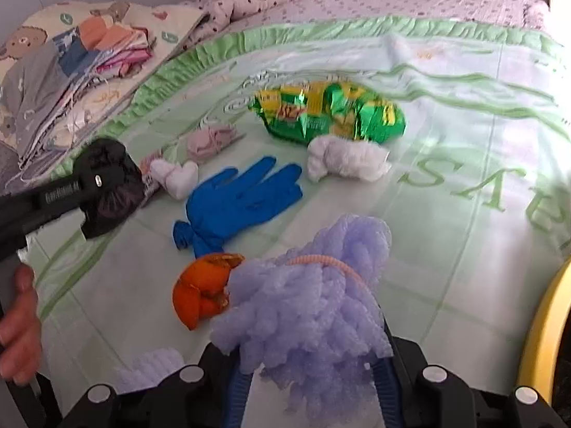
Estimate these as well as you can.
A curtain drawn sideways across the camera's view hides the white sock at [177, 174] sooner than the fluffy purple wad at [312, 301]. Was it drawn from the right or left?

Left

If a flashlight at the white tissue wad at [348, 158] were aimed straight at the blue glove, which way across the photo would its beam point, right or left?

Left

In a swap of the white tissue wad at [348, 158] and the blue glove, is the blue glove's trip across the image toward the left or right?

Right

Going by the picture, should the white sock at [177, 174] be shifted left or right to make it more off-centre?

Left

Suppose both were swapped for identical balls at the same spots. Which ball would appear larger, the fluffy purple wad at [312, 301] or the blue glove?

The fluffy purple wad

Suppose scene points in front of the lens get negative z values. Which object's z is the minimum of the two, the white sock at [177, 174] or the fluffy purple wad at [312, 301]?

The white sock

